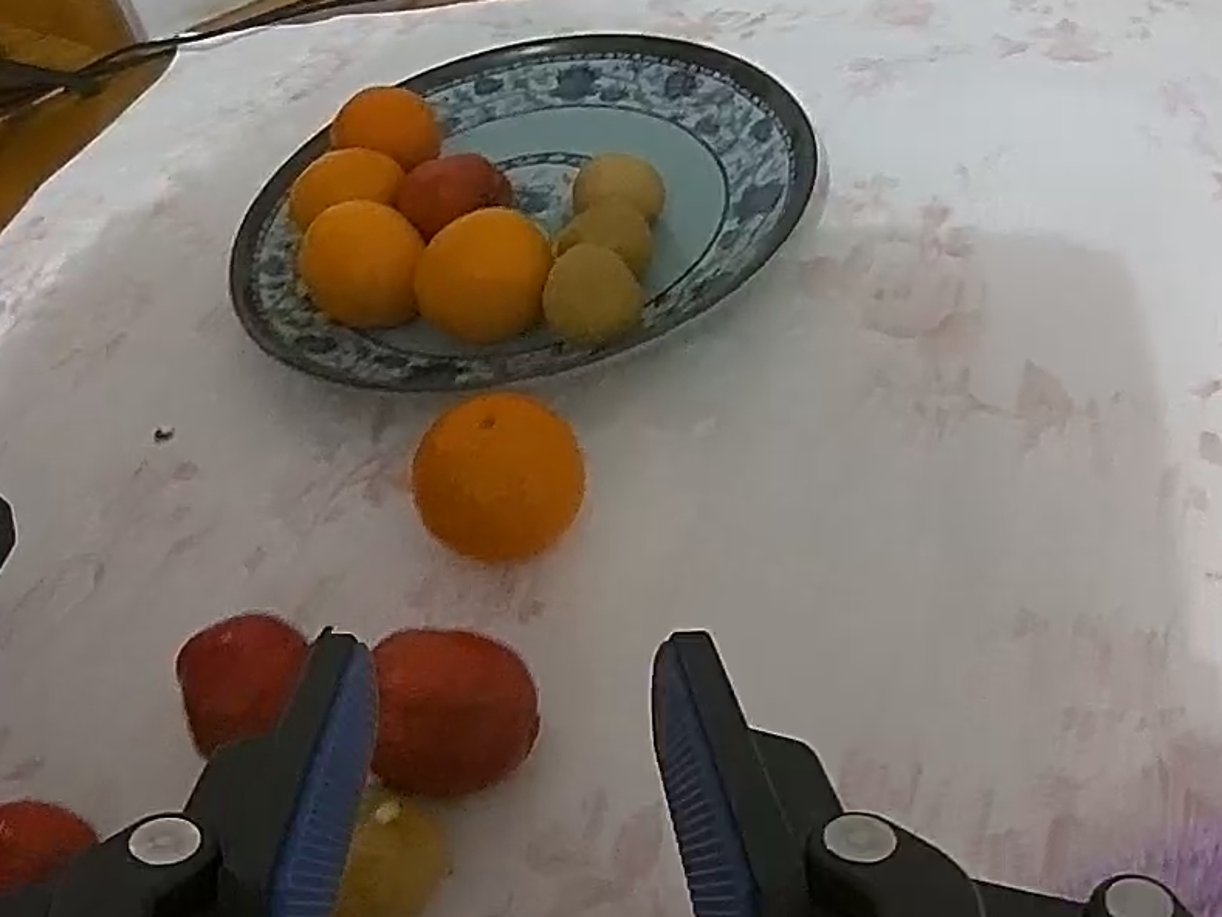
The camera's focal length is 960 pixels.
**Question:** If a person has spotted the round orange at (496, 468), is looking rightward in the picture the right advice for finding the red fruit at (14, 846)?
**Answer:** No.

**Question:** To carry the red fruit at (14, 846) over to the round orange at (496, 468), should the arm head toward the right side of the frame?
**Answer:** Yes.

